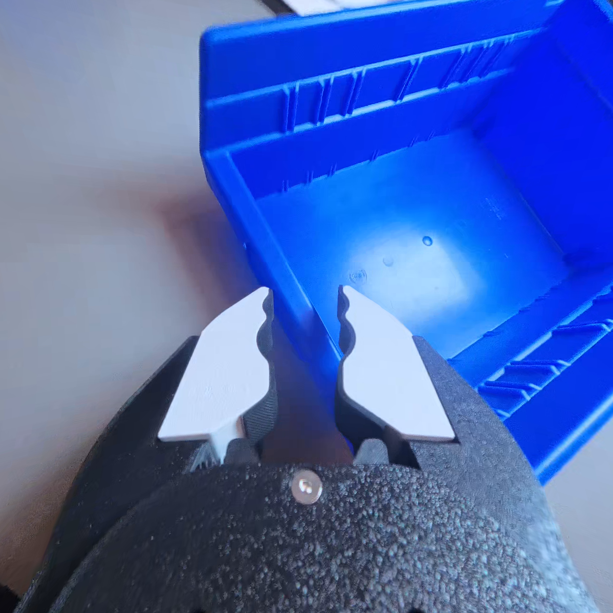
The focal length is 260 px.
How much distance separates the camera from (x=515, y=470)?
5.6 cm

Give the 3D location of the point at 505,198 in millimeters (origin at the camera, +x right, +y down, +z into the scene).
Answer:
(196, -106, 254)

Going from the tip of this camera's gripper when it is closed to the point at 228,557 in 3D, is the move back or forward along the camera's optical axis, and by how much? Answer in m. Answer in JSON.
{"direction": "back", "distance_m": 0.103}

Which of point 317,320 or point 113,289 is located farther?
point 113,289

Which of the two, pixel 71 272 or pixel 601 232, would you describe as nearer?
pixel 71 272

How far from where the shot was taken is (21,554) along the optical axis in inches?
5.27

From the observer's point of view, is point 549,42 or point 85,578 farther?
point 549,42

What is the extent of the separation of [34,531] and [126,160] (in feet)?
0.789

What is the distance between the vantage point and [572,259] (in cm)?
24.9

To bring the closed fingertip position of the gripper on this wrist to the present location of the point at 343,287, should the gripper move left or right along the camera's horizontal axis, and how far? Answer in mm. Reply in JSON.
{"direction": "right", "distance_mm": 19}

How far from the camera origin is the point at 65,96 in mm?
201

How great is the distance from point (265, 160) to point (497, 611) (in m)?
0.200

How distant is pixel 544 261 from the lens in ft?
0.800

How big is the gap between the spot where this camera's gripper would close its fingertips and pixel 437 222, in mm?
160

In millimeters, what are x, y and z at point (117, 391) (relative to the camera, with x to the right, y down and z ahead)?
(-118, 53, 160)

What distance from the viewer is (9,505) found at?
0.138m

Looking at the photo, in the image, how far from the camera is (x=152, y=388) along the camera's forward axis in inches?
2.91

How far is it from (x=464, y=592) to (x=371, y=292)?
0.174 metres

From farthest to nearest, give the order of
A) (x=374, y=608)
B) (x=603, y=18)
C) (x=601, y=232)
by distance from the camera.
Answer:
(x=601, y=232), (x=603, y=18), (x=374, y=608)

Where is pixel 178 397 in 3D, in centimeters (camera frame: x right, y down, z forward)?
(-3.6, 2.5, 7.2)

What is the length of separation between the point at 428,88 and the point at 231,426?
0.258m

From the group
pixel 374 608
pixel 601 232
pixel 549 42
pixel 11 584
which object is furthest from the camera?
pixel 601 232

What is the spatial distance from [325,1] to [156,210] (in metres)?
0.301

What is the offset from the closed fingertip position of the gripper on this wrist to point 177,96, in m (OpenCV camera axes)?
(-0.110, -0.171, 0.075)

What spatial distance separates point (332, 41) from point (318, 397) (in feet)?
0.670

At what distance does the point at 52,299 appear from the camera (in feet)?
0.545

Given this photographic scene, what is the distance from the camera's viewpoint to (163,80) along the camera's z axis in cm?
22.1
